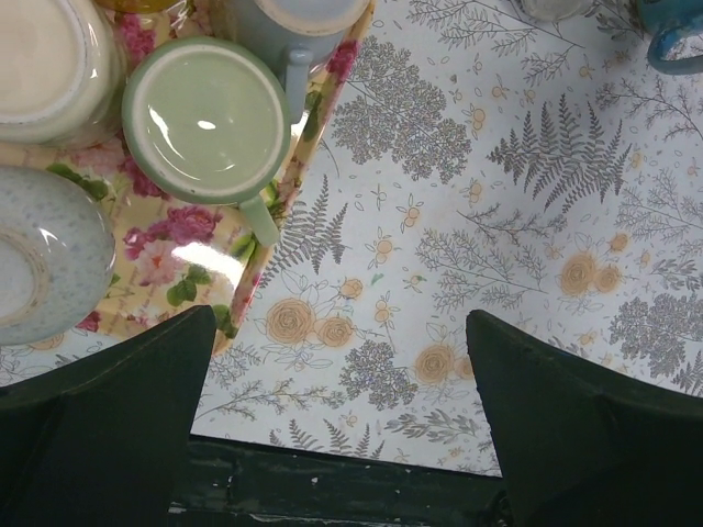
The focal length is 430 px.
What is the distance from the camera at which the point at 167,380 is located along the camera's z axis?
0.11 metres

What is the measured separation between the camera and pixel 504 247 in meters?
0.39

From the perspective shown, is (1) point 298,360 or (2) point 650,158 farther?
(2) point 650,158

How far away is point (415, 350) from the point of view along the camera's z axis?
1.289 ft

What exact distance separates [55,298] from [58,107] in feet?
0.30

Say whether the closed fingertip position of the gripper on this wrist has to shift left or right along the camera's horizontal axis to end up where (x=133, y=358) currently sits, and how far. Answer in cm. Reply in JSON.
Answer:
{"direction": "left", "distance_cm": 4.6}

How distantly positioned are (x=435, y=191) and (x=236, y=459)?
11.22 inches

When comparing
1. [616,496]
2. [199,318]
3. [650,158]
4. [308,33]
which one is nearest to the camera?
[616,496]

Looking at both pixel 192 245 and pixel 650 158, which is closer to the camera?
pixel 192 245

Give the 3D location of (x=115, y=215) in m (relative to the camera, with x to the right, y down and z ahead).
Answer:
(-0.152, -0.035, 0.287)

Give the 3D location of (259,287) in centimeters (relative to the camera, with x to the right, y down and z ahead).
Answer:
(-6.4, 1.5, 33.5)

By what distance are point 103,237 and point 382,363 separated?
24.8 centimetres

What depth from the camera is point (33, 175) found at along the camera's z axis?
217 mm

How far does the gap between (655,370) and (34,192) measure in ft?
2.03

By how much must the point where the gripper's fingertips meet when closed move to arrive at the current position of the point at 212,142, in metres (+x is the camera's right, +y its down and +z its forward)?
(-0.063, -0.079, 0.061)

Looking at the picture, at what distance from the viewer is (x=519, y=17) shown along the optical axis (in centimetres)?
33.8

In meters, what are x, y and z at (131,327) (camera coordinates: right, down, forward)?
(-0.151, 0.043, 0.306)

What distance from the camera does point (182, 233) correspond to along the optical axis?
303 mm

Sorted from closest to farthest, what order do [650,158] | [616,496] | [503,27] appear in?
[616,496], [503,27], [650,158]

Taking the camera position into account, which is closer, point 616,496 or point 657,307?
point 616,496

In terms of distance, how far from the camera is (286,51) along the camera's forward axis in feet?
0.75

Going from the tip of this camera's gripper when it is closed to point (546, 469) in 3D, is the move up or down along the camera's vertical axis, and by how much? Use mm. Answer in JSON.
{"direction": "down", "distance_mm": 25}

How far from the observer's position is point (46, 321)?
0.716 ft

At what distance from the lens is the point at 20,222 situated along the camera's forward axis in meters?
0.20

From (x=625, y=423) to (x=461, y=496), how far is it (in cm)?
46.3

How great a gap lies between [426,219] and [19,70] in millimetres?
279

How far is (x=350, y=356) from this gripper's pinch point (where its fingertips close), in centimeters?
23.3
